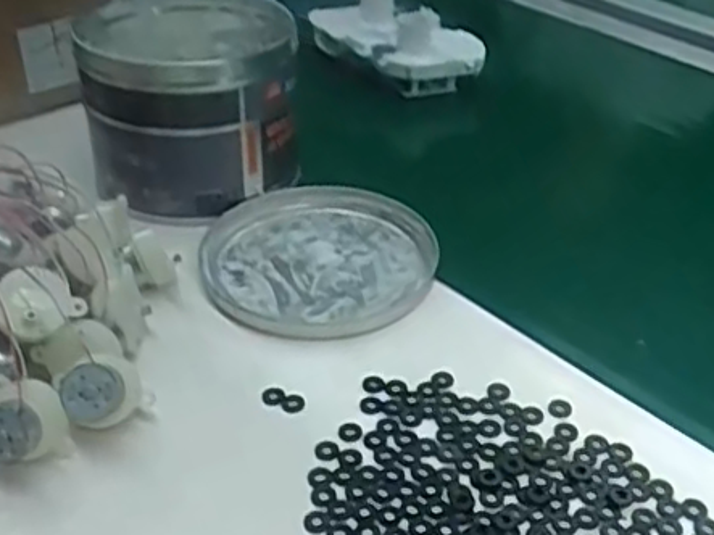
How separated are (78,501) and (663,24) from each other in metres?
0.690

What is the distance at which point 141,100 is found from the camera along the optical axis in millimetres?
505

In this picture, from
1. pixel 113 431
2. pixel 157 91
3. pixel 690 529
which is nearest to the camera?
pixel 690 529

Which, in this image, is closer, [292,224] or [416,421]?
[416,421]

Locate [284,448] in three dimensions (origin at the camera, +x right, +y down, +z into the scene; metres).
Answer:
(-0.031, 0.079, 0.393)

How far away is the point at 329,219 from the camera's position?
548 mm

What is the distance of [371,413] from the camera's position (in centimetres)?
41.5

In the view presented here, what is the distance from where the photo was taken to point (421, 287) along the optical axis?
49.2 centimetres

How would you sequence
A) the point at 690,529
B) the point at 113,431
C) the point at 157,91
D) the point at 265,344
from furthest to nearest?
1. the point at 157,91
2. the point at 265,344
3. the point at 113,431
4. the point at 690,529

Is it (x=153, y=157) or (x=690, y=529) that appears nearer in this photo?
(x=690, y=529)

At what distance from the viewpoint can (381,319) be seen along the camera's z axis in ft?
1.543

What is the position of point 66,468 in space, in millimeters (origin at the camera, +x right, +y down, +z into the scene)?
(-124, 86, 391)

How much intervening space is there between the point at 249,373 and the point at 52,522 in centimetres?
10.8

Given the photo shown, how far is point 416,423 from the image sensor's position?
0.411 meters

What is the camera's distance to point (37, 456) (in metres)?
0.386

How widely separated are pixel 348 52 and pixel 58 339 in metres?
0.391

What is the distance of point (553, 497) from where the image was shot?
0.375 m

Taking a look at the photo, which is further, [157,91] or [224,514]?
[157,91]

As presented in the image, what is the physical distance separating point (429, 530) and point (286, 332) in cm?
13.8

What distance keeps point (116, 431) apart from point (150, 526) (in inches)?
2.14

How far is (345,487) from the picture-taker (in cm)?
37.8

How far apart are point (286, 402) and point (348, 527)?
0.077 m

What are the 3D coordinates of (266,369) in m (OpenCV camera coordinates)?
(-0.043, 0.049, 0.434)
